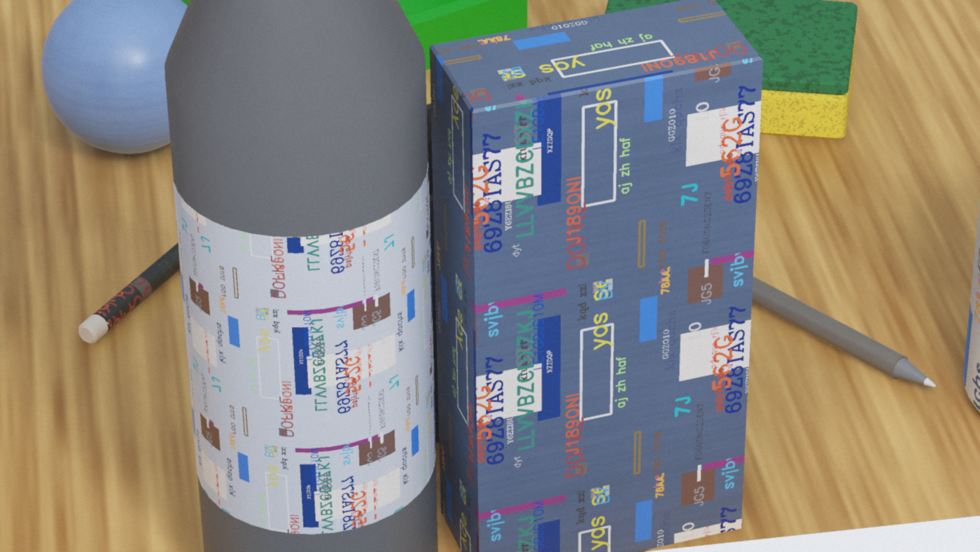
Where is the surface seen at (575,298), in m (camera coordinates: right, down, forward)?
(0.026, 0.007, 0.931)

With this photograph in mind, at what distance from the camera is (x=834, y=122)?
119.8cm

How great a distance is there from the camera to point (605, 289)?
0.93 metres

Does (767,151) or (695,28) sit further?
(767,151)

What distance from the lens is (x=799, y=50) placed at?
1208mm

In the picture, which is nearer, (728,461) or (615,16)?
(615,16)

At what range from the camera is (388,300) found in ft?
2.98

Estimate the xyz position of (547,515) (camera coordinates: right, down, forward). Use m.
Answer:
(0.018, 0.076, 0.976)

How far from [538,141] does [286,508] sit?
14.2 cm

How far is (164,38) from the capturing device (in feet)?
3.81

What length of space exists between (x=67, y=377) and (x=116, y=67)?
0.451ft

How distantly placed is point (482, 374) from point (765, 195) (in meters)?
0.27

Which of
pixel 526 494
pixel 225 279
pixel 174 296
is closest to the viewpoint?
pixel 225 279

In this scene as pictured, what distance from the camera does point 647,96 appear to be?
899 millimetres

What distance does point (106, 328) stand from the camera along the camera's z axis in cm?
109.7

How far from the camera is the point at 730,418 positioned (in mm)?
978

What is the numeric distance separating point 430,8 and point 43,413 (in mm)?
304
